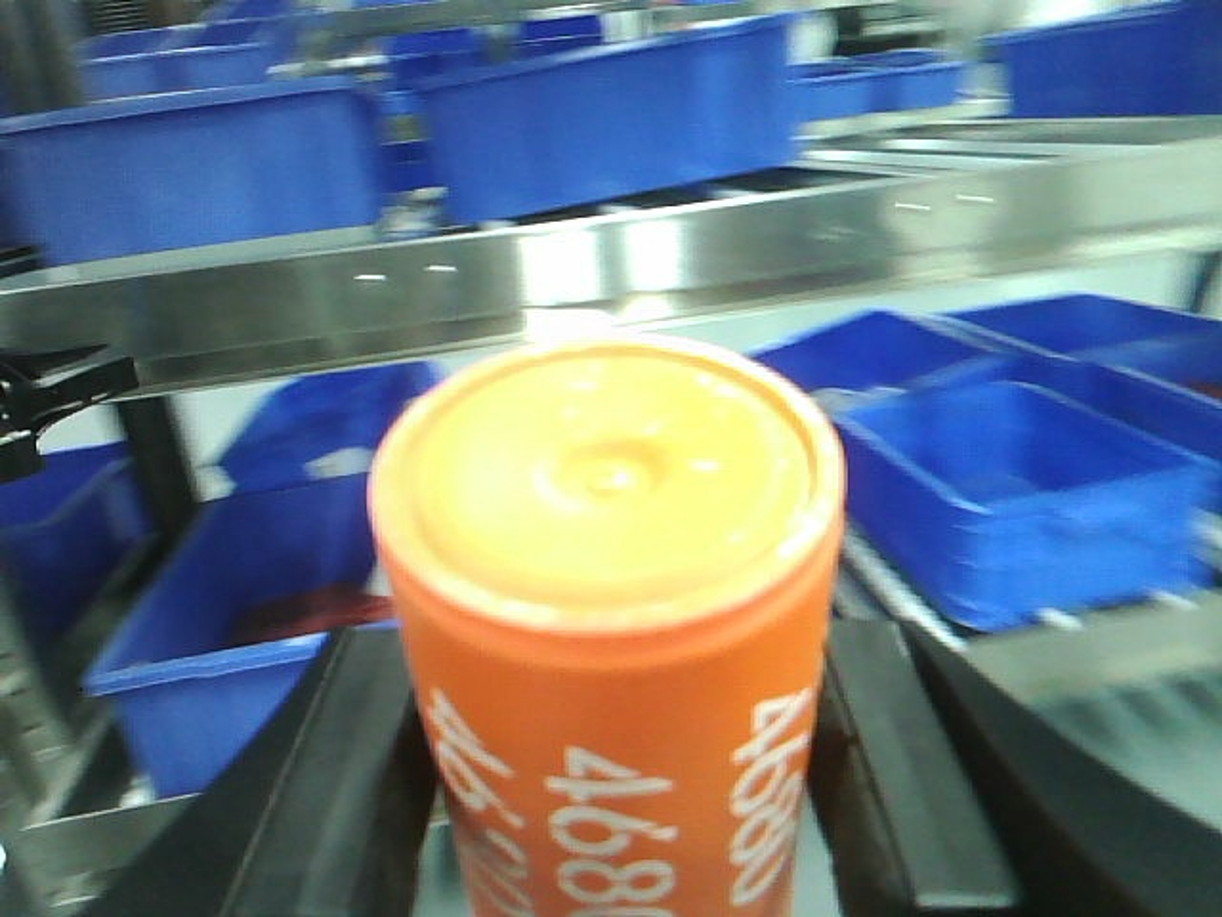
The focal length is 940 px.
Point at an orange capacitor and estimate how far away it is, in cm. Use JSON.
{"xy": [608, 572], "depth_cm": 7.9}
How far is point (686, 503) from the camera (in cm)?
8.5
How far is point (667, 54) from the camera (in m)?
1.068
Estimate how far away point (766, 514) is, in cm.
8.3
